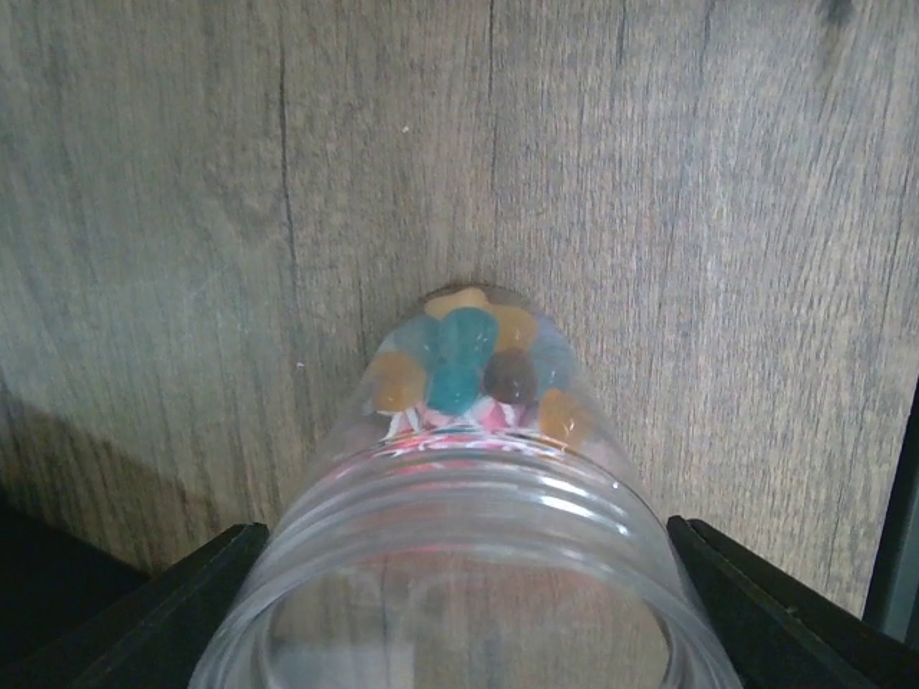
Lateral shift needed to align the end effector with the jar @ (457, 481) in m? Answer: Left by 0.002 meters
Which one, up or down in the camera frame, makes the tool point straight at the jar @ (457, 481)? Answer: Up
